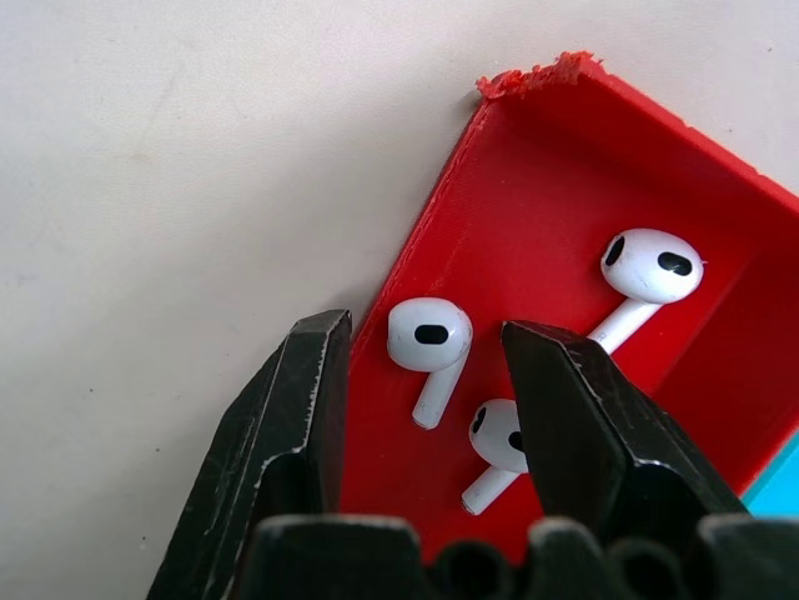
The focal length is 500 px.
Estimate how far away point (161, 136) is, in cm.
9.7
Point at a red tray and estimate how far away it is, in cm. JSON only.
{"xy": [567, 159], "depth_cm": 10.1}
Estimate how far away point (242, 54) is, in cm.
9.5
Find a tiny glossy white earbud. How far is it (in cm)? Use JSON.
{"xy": [428, 328], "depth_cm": 9.7}
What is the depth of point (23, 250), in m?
0.100
